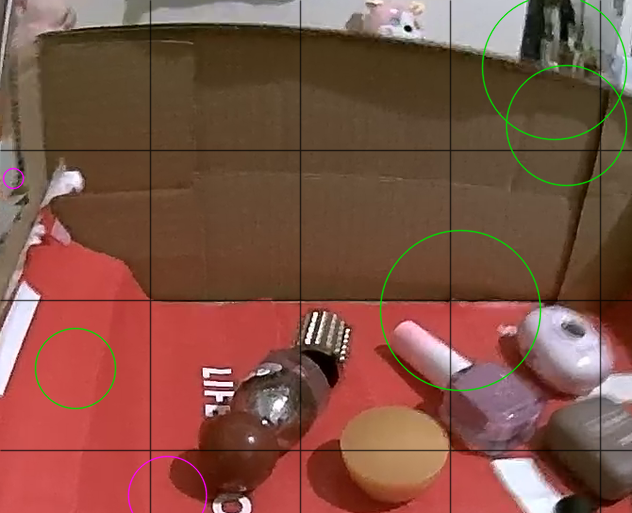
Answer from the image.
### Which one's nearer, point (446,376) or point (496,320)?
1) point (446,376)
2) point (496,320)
1) point (446,376)

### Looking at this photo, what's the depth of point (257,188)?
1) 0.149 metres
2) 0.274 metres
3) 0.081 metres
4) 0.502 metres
2) 0.274 metres

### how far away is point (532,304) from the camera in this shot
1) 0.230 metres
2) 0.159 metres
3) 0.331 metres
3) 0.331 metres

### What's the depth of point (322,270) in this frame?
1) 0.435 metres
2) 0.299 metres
2) 0.299 metres

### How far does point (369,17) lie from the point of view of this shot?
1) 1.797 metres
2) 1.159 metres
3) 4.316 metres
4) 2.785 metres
2) 1.159 metres

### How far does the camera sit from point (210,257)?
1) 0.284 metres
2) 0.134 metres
1) 0.284 metres

